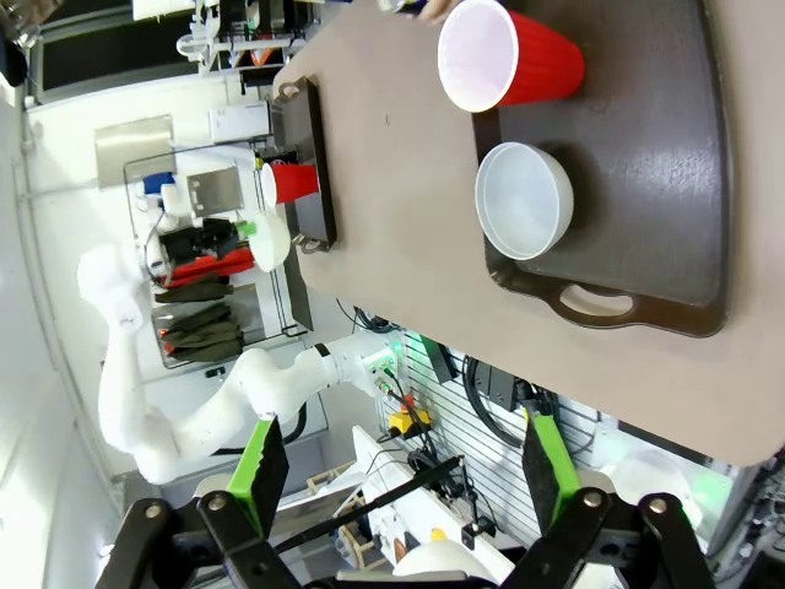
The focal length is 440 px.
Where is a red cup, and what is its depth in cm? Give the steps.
Pixel: (287, 183)
Edge pixels: (261, 185), (318, 181)
Apparent size = √((318 - 261)² + (185 - 181)²) = 57 px
Real size ≈ 12.8 cm
Distance from the camera = focal length × real size / apparent size = 440 × 12.8 / 57 = 98.8 cm
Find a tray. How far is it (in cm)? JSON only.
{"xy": [642, 144], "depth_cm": 32.2}
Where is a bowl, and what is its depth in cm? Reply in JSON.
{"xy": [521, 189], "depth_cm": 45.1}
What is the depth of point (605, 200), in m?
0.37
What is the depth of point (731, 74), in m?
0.23
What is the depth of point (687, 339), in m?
0.33
